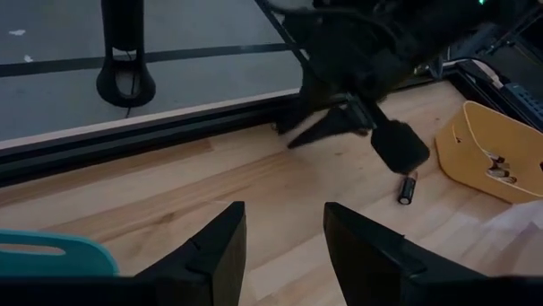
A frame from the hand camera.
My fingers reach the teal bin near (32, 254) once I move 5.4 inches left, 1.9 inches down and 1.5 inches forward.
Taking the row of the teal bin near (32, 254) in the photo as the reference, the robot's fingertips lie above it.
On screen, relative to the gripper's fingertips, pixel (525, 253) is lower.
